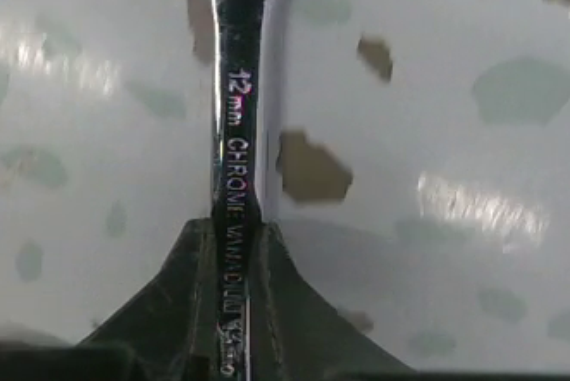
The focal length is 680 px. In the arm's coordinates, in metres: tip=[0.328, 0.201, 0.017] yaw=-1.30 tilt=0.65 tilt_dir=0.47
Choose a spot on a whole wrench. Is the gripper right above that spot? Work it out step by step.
Whole wrench: at (236, 126)
Where the gripper would land: (240, 223)
Error right in the picture ≈ 0.000 m
Error up in the picture ≈ 0.024 m
Picture right, in the arm's axes = (cos(yaw), sin(yaw)) = (cos(-1.30), sin(-1.30)) = (0.267, -0.964)
Picture up, in the arm's axes = (-sin(yaw), cos(yaw)) = (0.964, 0.267)
Move = error right × picture right + error up × picture up = 0.000 × (0.267, -0.964) + 0.024 × (0.964, 0.267) = (0.023, 0.006) m
New position = tip + move = (0.328, 0.201) + (0.023, 0.006) = (0.351, 0.207) m
Distance to move = √(0.023² + 0.006²) = 0.024 m
Lined up (within 0.02 m)? 0.024 ≥ 0.02, so no
